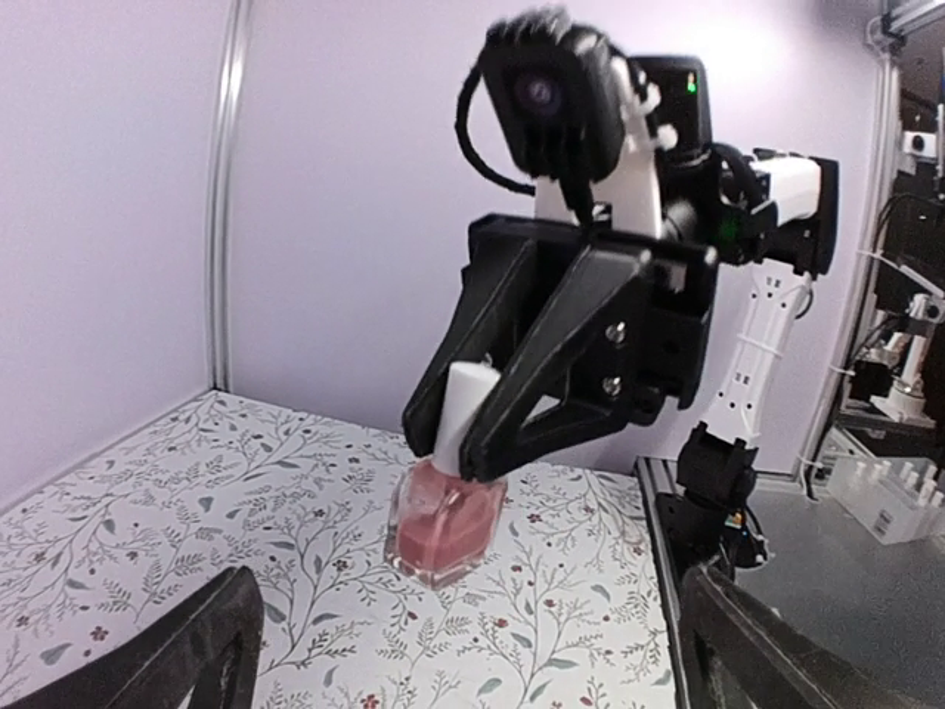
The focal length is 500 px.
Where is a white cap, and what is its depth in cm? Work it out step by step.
Pixel: (470, 380)
Edges: (435, 466), (478, 364)
Span in the image = sqrt((478 - 435)**2 + (466 - 364)**2) = 111 px
True span ~ 3.1 cm
Depth = focal length * true span / span in the image = 500 * 3.1 / 111 = 14.0 cm
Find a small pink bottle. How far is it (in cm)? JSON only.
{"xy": [445, 516], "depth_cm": 13.6}
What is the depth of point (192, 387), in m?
0.779
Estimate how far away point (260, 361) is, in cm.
82.4
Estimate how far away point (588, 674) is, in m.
0.351
